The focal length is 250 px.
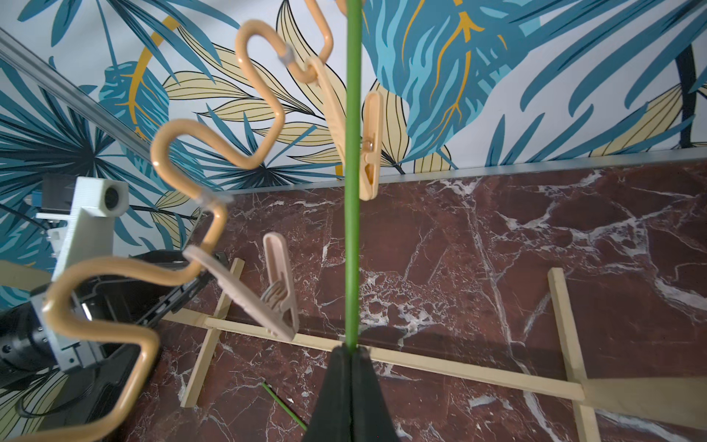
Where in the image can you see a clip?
(367, 145)

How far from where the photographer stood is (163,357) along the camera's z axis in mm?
554

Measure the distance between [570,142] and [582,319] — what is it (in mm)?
274

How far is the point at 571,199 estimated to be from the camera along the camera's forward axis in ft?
1.303

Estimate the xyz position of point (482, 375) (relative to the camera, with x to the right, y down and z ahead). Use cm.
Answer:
(16.4, 17.8, 30.0)

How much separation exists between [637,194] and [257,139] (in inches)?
27.17

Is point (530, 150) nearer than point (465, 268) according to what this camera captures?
No

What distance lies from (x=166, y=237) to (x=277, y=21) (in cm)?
67.3

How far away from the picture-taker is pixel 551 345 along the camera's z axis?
0.320 metres

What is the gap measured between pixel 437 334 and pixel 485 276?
0.114 meters

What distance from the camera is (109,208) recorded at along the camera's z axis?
22.7cm

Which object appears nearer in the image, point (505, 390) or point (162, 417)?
point (505, 390)

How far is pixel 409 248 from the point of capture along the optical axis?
1.507 feet

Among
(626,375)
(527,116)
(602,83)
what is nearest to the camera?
(626,375)

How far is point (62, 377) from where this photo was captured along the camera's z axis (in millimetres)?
551

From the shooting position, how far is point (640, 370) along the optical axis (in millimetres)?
282

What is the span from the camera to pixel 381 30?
0.351m

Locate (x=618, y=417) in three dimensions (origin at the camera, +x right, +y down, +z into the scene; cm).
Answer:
(29.7, 20.4, 27.2)
